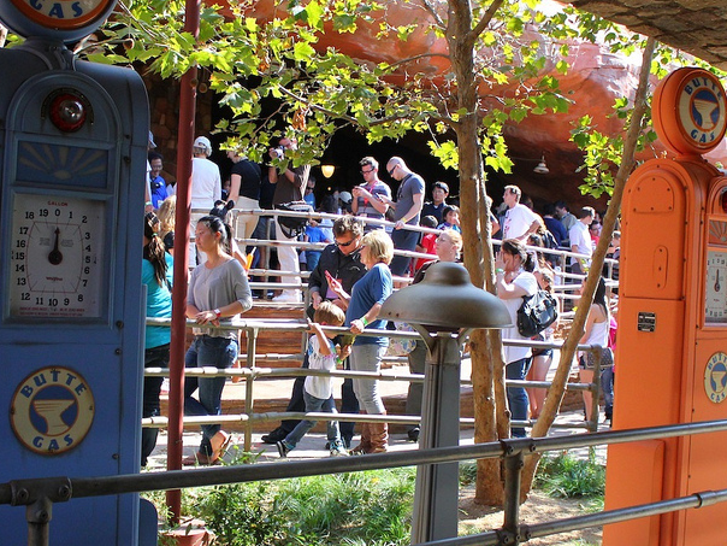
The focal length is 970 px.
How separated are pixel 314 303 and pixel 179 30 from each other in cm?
321

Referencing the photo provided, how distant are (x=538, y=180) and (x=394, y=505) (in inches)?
741

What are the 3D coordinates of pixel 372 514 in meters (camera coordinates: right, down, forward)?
(0.06, 1.54, 6.17)

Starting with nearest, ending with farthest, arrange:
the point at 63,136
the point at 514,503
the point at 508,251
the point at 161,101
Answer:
the point at 63,136 < the point at 514,503 < the point at 508,251 < the point at 161,101

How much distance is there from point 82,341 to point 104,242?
0.91ft

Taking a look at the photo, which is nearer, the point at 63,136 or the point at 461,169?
the point at 63,136

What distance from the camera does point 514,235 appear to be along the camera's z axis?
12914mm

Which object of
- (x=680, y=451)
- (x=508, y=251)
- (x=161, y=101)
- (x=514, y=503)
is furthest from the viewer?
(x=161, y=101)

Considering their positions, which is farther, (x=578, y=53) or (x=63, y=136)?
(x=578, y=53)

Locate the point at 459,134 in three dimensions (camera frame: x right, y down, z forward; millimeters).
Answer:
(654, -947, 6657)

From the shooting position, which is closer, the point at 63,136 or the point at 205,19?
the point at 63,136

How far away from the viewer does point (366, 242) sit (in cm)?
768

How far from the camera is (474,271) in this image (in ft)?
21.6

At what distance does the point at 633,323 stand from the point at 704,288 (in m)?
0.35

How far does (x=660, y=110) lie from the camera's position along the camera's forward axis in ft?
14.6

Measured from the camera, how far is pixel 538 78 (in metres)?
6.46

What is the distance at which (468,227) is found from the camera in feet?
21.6

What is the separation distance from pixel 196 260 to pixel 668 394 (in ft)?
25.0

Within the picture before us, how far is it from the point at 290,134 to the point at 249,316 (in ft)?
13.1

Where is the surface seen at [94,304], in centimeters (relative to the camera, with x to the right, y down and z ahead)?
(-73, 9, 262)

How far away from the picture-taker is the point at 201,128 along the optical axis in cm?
1889

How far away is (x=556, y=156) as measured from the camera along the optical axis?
877 inches

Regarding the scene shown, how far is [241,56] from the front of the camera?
4955 mm
